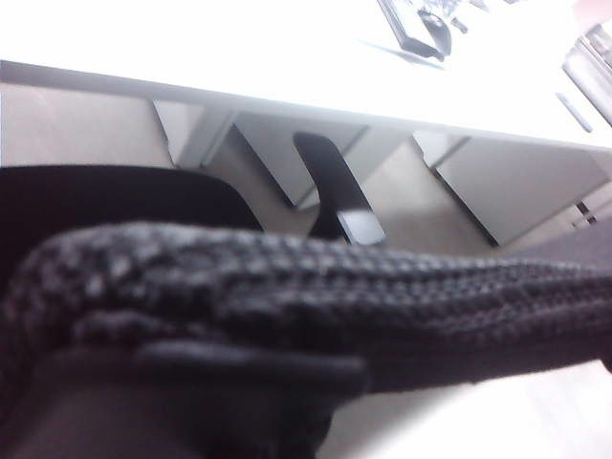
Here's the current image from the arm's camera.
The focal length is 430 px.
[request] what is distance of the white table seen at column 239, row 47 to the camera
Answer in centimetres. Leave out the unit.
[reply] 51.5
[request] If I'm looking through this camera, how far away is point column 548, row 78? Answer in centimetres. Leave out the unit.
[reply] 145.5
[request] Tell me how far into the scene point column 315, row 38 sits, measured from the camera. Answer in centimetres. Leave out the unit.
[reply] 63.9
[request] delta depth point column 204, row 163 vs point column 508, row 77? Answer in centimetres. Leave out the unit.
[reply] 33.7
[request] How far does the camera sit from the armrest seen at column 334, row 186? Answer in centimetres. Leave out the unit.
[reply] 65.7
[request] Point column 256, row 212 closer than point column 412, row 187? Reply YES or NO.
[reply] YES
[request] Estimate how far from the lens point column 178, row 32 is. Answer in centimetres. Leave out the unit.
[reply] 46.4
